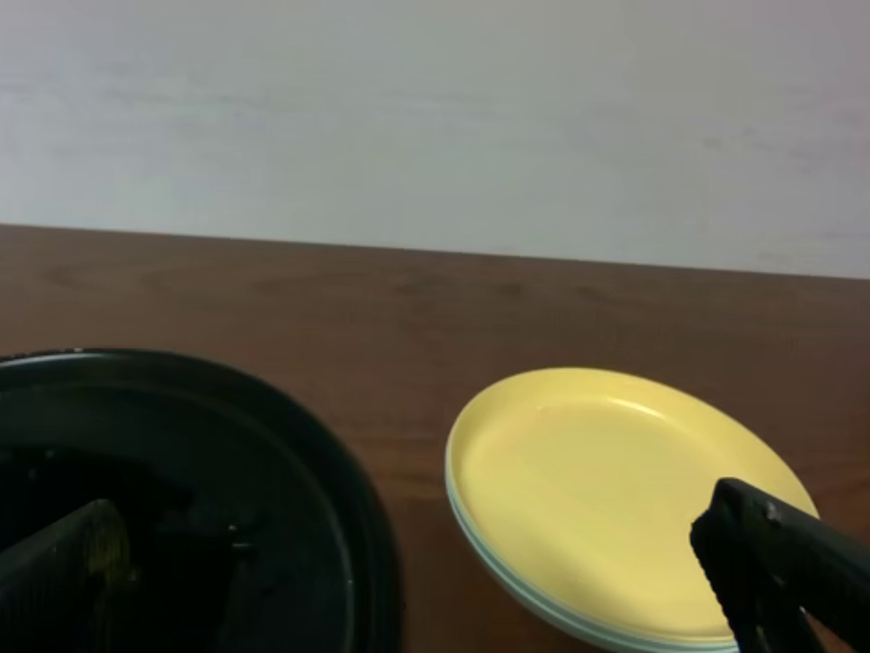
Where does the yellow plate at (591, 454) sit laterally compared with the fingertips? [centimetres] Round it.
right 11
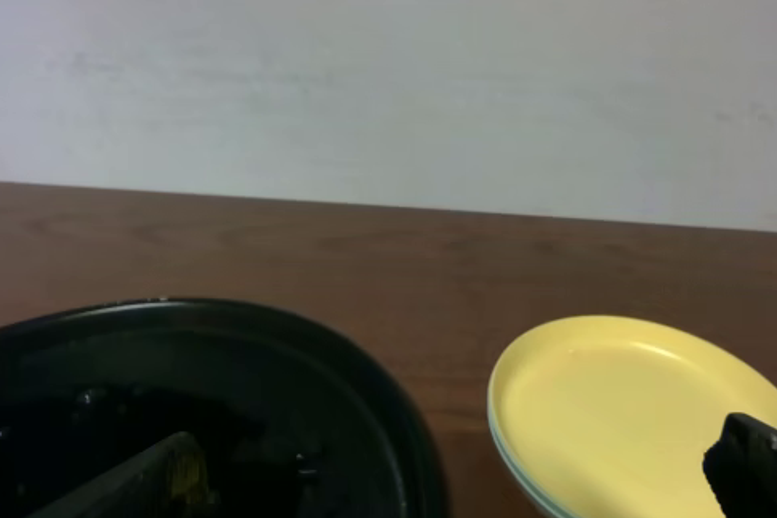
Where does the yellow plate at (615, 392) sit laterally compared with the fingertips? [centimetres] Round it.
right 11
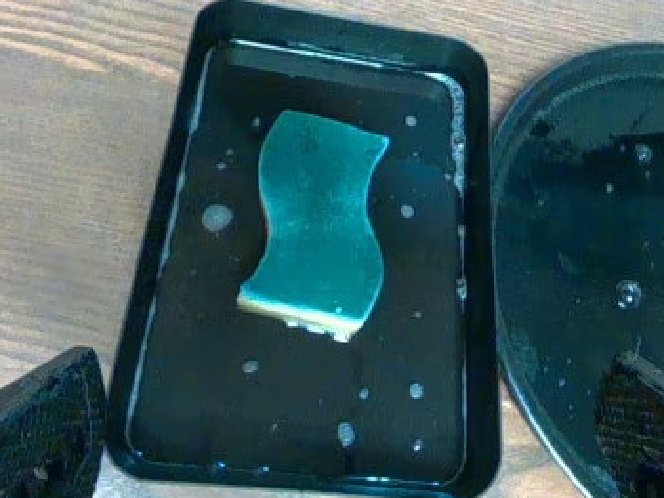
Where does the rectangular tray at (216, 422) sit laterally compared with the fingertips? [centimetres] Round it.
left 7
